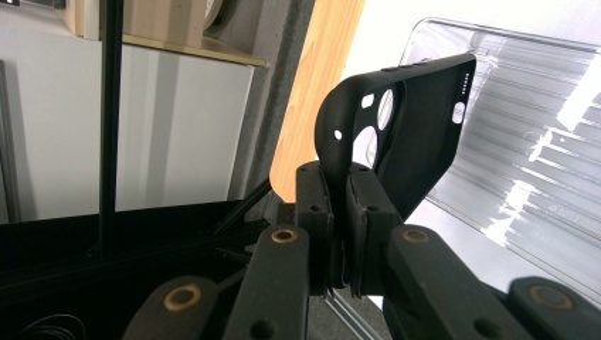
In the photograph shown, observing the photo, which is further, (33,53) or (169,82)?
(169,82)

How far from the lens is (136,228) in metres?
1.116

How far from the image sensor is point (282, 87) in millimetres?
1389

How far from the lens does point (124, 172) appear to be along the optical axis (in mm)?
1251

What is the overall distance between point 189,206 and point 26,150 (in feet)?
1.811

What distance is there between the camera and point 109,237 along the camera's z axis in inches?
40.71

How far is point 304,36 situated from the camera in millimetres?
1264

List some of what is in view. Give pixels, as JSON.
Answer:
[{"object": "black phone case", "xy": [418, 133]}]

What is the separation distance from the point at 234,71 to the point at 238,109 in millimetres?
184

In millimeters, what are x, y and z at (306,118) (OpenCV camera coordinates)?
(7, -67, 397)

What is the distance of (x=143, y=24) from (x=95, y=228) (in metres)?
0.727

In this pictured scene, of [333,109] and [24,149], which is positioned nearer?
[333,109]

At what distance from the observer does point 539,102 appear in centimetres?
20.4

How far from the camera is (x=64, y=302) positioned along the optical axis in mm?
970

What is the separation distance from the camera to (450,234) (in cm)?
25.6

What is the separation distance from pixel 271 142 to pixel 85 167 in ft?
2.475

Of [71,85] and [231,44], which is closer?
[71,85]

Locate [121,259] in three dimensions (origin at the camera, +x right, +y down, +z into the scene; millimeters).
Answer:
(-625, 313, 1059)
